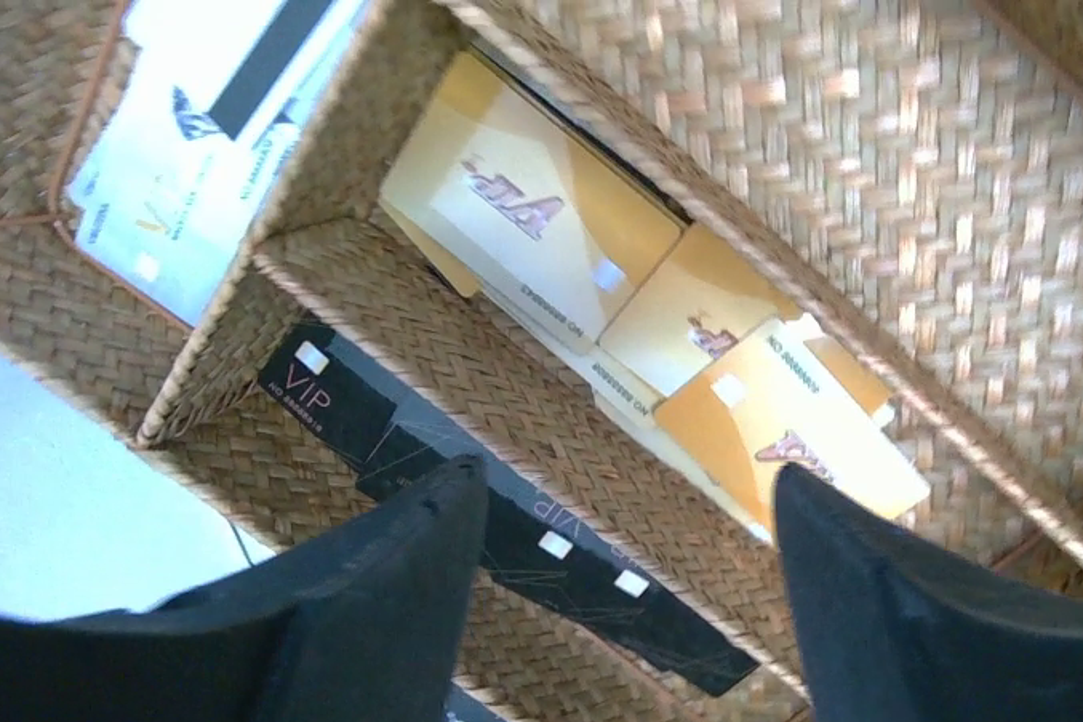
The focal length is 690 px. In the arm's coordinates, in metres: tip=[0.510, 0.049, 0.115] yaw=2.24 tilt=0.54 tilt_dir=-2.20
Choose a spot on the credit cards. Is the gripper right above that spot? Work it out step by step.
Credit cards: at (531, 224)
Spot straight below the gripper: (670, 356)
Offset right in the image ≈ -0.044 m
Offset up in the image ≈ 0.041 m
Image right, in the arm's axes = (cos(yaw), sin(yaw)) = (cos(2.24), sin(2.24)) = (-0.620, 0.784)
Image up, in the arm's axes = (-sin(yaw), cos(yaw)) = (-0.784, -0.620)
Move = offset right · image right + offset up · image up = -0.044 · (-0.620, 0.784) + 0.041 · (-0.784, -0.620) = (-0.005, -0.060) m
New position = tip + move = (0.510, 0.049) + (-0.005, -0.060) = (0.505, -0.011) m
Length of the move = √((-0.005)² + (-0.060)²) = 0.060 m
Lined up (within 0.02 m)? 0.060 ≥ 0.02, so no
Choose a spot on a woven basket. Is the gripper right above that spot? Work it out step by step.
Woven basket: at (965, 208)
Spot straight below the gripper: (670, 356)
Offset right in the image ≈ 0.086 m
Offset up in the image ≈ 0.048 m
Image right, in the arm's axes = (cos(yaw), sin(yaw)) = (cos(2.24), sin(2.24)) = (-0.620, 0.784)
Image up, in the arm's axes = (-sin(yaw), cos(yaw)) = (-0.784, -0.620)
Move = offset right · image right + offset up · image up = 0.086 · (-0.620, 0.784) + 0.048 · (-0.784, -0.620) = (-0.091, 0.038) m
New position = tip + move = (0.510, 0.049) + (-0.091, 0.038) = (0.419, 0.087) m
Length of the move = √((-0.091)² + 0.038²) = 0.099 m
Lined up (within 0.02 m)? 0.099 ≥ 0.02, so no
